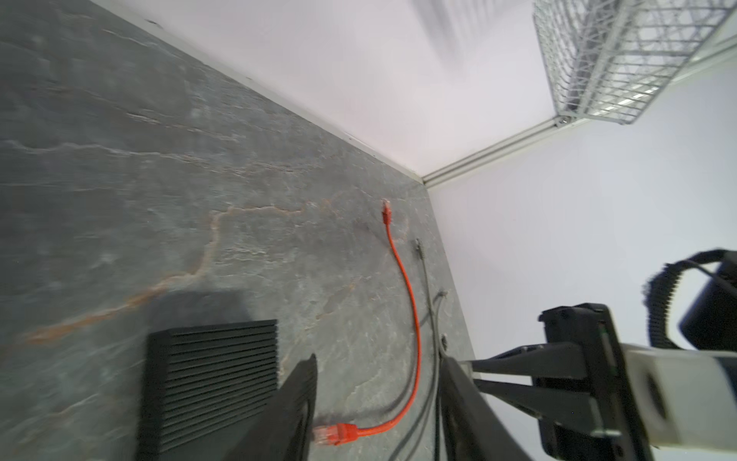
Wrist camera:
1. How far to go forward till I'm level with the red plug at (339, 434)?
6.3 cm
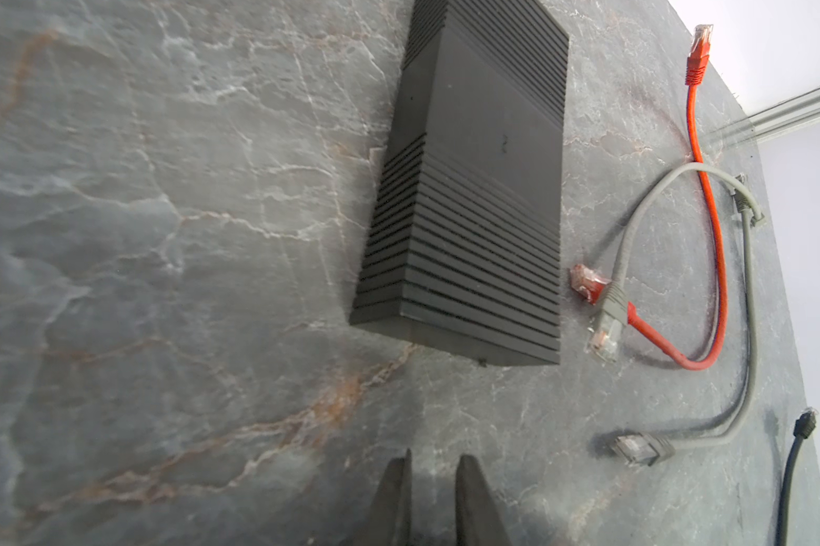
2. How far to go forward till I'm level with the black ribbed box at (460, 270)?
2.8 cm
